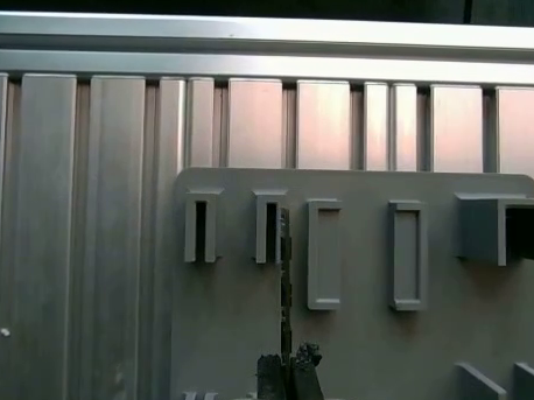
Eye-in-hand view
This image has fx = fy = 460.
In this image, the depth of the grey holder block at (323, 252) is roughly 25 cm.
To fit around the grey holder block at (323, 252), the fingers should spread 2 cm.
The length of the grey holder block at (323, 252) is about 6 cm.
